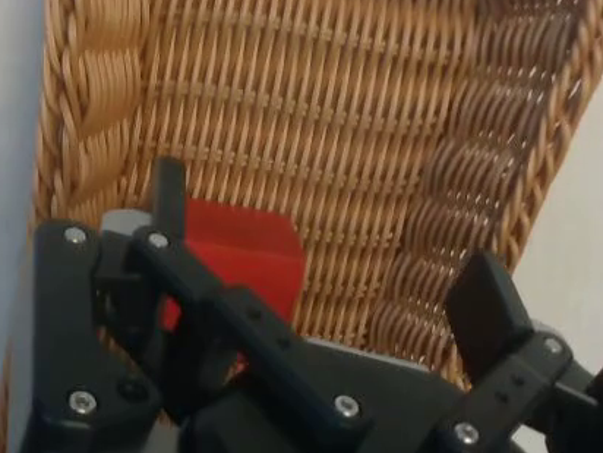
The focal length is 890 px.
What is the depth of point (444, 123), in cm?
37.7
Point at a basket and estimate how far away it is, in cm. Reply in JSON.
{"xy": [397, 116], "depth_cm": 37.2}
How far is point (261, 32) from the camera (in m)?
0.349
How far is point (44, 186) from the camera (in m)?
0.322
